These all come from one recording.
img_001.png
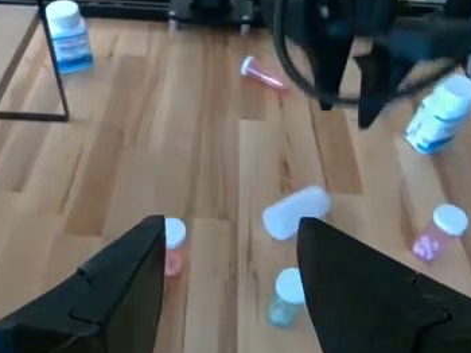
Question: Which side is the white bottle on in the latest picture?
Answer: Right.

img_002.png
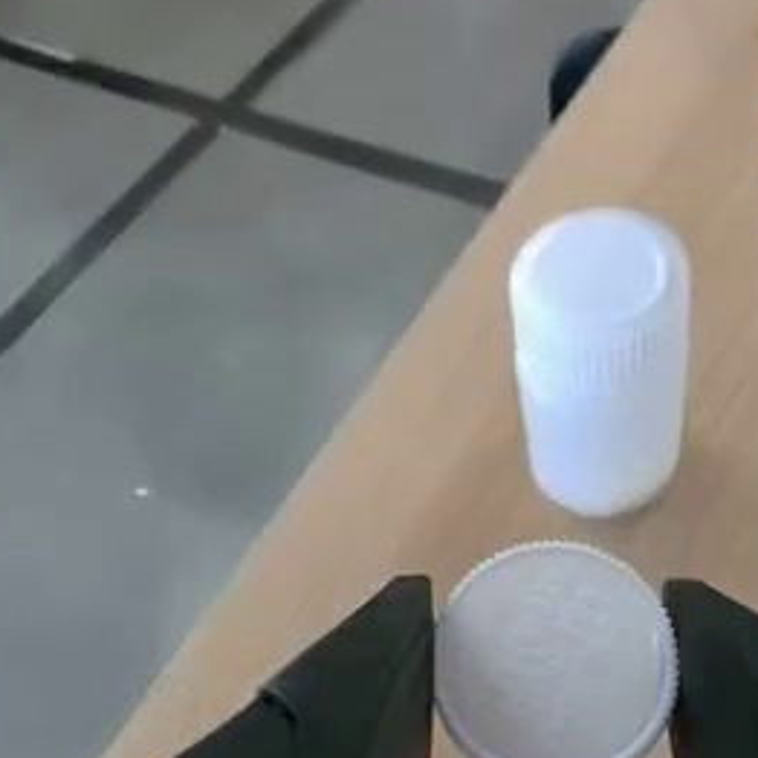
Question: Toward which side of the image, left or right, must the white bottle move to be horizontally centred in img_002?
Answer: Left.

